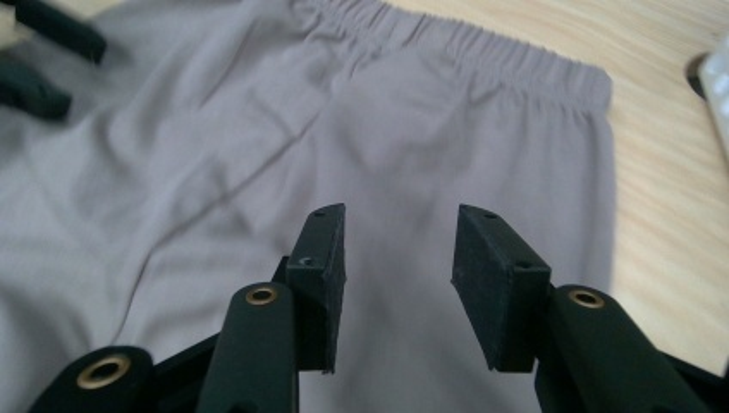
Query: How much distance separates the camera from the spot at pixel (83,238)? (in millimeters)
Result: 181 millimeters
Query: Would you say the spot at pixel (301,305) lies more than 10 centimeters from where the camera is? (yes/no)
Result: No
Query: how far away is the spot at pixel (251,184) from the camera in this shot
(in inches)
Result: 7.4 inches
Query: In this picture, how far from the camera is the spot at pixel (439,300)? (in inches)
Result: 6.0 inches
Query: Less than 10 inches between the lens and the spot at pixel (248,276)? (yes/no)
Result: Yes
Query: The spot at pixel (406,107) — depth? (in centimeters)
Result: 20.7 centimeters
